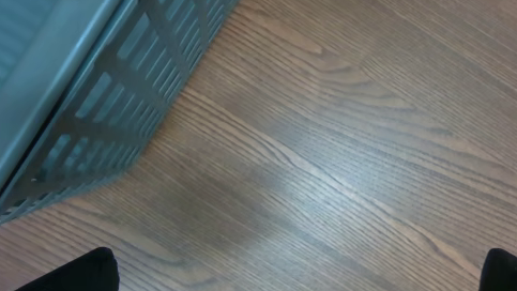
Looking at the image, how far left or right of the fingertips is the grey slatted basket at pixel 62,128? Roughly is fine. Best guess: 10 centimetres left.
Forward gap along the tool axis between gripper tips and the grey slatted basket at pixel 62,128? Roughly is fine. 7 centimetres more.
